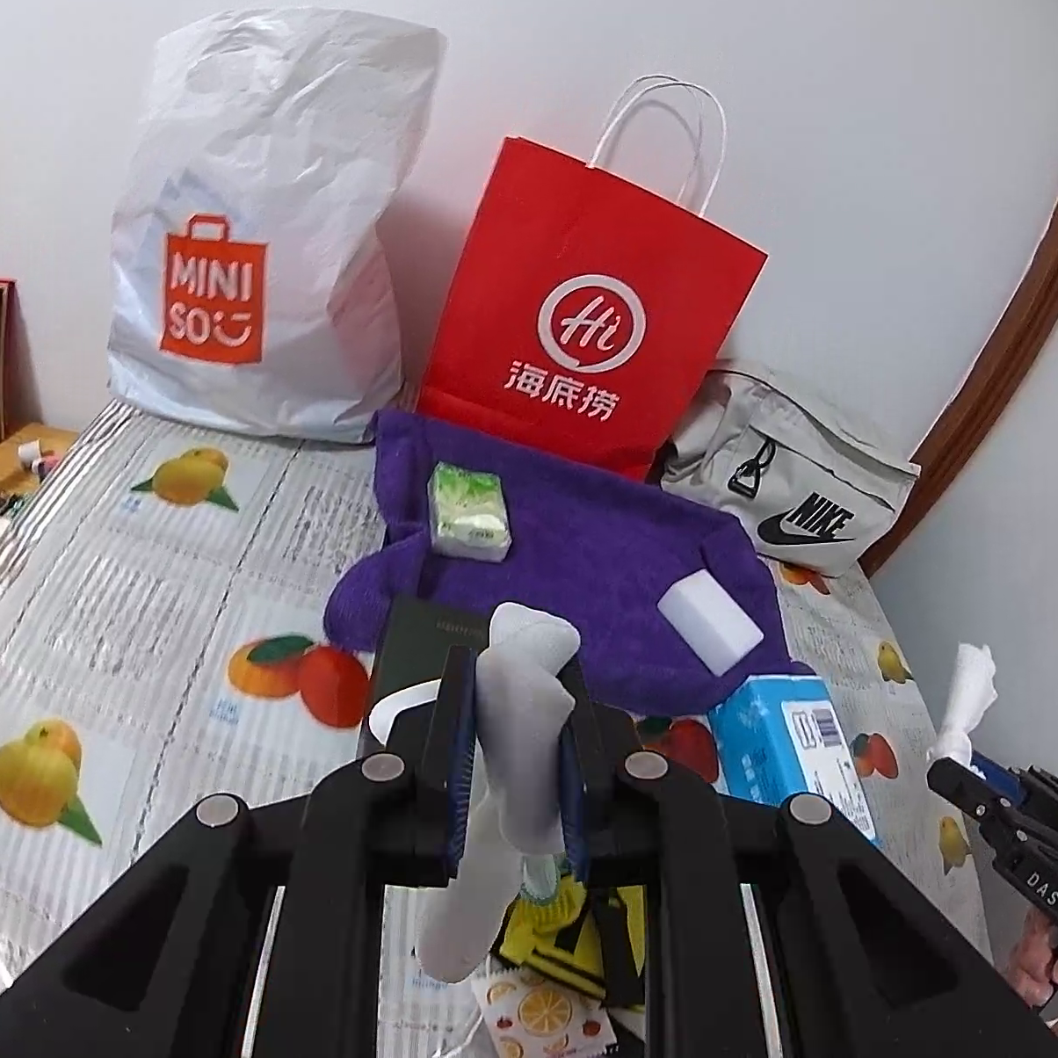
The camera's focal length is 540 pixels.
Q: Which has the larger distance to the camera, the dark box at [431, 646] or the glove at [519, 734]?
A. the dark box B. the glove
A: A
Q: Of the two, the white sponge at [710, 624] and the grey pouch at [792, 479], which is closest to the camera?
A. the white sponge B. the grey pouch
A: A
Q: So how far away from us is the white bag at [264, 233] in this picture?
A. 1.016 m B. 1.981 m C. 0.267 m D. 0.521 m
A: C
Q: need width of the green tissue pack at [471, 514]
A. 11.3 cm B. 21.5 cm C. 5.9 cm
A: C
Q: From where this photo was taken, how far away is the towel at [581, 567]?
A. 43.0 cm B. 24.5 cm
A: A
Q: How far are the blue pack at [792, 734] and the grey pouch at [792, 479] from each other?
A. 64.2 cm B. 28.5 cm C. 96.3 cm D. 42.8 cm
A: B
